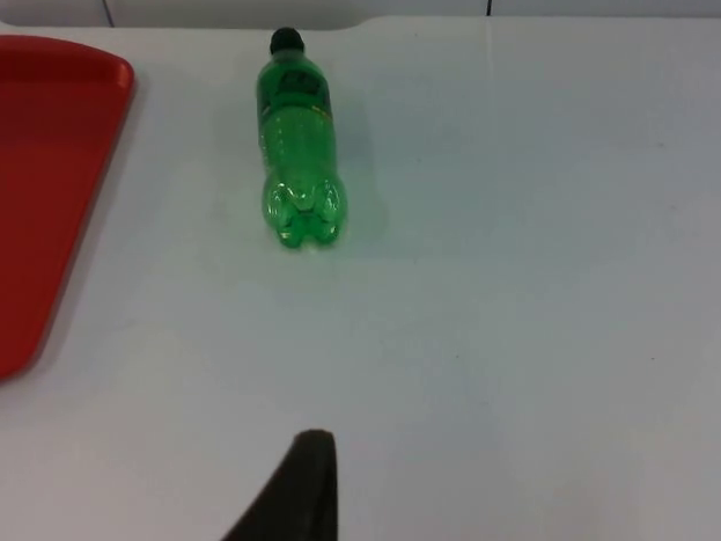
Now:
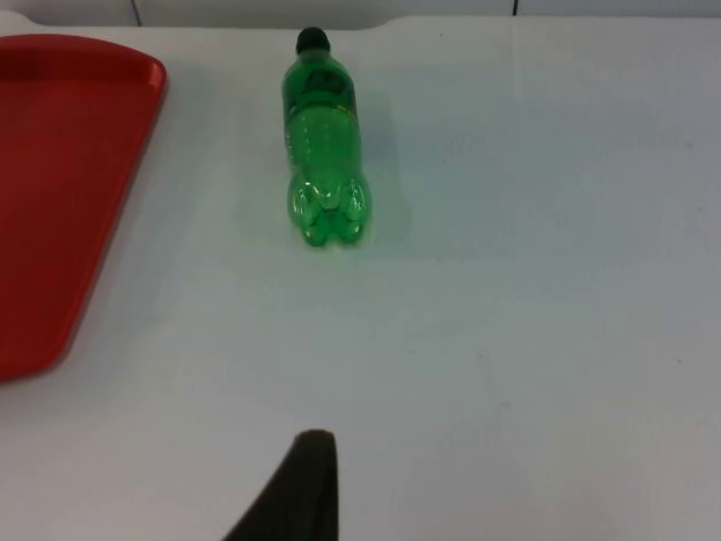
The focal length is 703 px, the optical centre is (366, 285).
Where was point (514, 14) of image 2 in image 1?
[488, 14]
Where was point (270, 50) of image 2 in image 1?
[243, 51]
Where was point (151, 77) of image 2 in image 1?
[118, 77]
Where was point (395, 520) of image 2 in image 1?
[372, 522]
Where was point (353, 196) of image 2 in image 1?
[328, 197]
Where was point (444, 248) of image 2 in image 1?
[420, 248]
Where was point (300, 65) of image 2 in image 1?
[274, 65]
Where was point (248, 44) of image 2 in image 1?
[222, 44]
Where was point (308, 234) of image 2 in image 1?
[283, 235]
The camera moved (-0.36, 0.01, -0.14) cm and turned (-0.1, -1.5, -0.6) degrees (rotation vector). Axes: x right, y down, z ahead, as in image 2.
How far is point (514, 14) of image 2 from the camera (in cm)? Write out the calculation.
Match in image 1: (488, 14)
Lens distortion: small
With the camera's turn undone = (488, 14) rotated by (0.1, 1.5, 0.6) degrees = (510, 13)
Disparity in x = 510 − 514 = -4 px, too small to triangulate
Estimated depth ≈ 72.5 cm
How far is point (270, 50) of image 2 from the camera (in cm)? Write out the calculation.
Match in image 1: (243, 51)
Lens distortion: small
With the camera's turn undone = (243, 51) rotated by (0.1, 1.5, 0.6) degrees = (264, 49)
Disparity in x = 264 − 270 = -6 px, too small to triangulate
Estimated depth ≈ 69.8 cm
